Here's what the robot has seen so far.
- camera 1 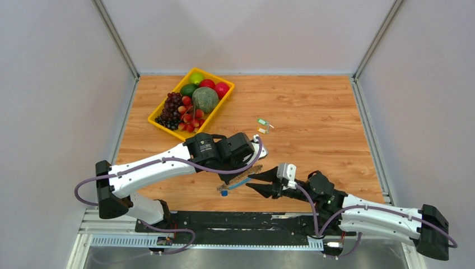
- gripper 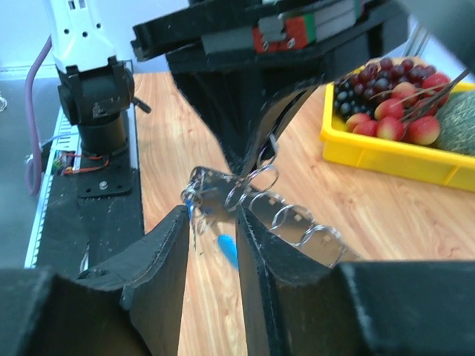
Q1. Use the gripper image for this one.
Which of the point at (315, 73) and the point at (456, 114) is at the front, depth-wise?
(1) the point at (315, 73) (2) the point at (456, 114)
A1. (1)

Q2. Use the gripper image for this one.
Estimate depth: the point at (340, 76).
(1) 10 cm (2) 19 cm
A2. (1)

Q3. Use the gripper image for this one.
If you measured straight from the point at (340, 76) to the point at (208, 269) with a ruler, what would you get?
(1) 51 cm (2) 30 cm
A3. (2)

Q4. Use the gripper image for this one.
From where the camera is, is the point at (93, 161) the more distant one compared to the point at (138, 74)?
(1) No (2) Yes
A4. (1)

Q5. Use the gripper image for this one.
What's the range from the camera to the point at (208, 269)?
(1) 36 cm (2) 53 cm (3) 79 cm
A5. (1)

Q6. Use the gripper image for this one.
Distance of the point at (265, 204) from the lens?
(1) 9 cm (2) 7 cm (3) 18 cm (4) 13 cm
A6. (3)

